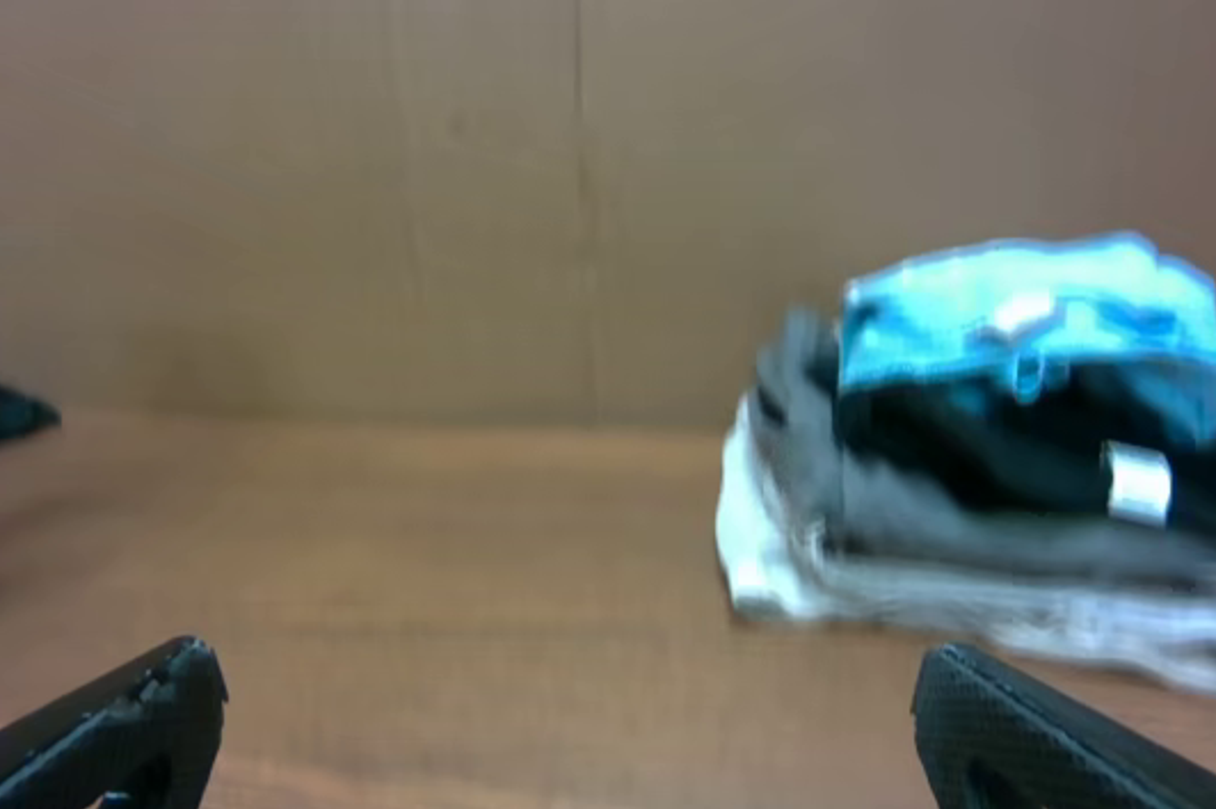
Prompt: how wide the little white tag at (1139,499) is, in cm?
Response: About 2.9 cm.

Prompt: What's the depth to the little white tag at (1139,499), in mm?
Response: About 363 mm.

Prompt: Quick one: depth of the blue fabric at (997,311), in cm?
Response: About 38.7 cm.

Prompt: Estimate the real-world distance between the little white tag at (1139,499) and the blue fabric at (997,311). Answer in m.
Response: About 0.114 m.

